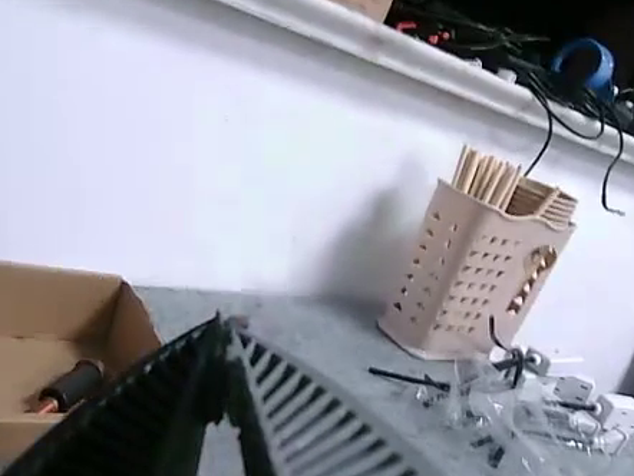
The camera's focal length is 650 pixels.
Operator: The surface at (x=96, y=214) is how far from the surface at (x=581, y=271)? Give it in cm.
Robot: 69.4 centimeters
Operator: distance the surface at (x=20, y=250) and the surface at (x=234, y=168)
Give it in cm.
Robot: 18.2 centimeters
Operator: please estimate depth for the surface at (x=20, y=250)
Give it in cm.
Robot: 46.3 centimeters
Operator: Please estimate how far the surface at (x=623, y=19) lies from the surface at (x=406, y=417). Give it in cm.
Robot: 74.7 centimeters
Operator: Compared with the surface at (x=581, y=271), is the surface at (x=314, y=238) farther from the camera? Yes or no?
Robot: No
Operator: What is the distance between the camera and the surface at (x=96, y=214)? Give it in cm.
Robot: 48.6 centimeters
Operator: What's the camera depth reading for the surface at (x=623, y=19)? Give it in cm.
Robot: 96.6 centimeters
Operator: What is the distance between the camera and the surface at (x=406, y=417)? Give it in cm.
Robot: 49.7 centimeters
